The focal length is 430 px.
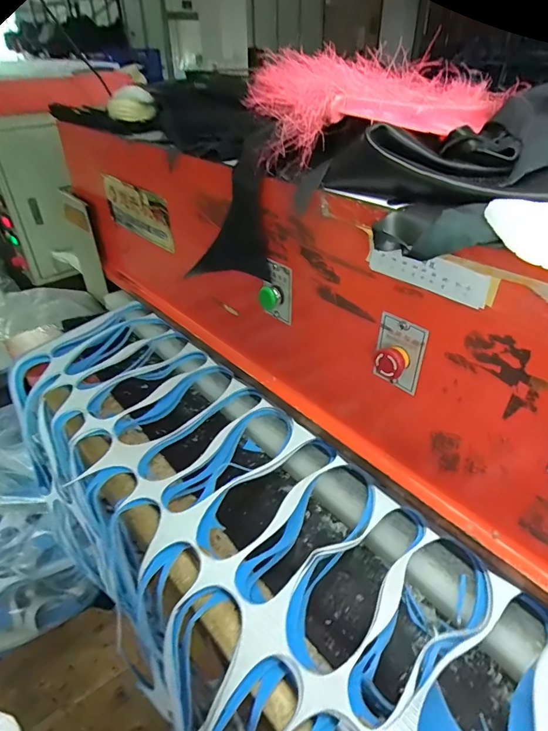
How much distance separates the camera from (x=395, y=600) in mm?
458

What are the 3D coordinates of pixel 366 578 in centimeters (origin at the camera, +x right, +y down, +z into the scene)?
(11.8, 27.2, 55.1)

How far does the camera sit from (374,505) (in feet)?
1.891

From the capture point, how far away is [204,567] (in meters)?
0.491

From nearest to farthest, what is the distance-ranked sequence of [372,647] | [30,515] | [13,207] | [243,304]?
[372,647] → [243,304] → [30,515] → [13,207]

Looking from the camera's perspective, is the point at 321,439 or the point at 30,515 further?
the point at 30,515

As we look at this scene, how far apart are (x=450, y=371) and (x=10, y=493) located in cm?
103.5

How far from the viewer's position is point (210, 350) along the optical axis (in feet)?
2.772

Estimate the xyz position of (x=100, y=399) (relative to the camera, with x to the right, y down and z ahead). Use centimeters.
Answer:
(-29.6, 5.7, 73.1)

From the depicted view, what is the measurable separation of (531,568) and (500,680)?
0.403ft

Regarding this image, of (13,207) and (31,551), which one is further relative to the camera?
(13,207)

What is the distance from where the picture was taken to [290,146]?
1.552ft

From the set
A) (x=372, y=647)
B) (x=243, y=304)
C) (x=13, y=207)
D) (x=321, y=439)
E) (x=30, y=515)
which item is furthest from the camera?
(x=13, y=207)

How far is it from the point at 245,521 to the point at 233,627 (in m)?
0.169

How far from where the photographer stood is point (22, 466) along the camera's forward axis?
3.268 feet

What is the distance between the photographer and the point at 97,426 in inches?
26.41

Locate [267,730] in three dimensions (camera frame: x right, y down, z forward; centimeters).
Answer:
(-0.6, 33.6, 39.6)

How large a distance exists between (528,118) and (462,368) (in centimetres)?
31.5

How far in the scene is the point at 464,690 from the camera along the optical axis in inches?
17.80

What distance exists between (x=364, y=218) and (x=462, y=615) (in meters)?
0.453

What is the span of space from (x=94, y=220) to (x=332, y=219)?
90.8 centimetres

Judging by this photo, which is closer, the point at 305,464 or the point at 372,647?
the point at 372,647

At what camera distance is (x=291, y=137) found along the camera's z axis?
46.6cm
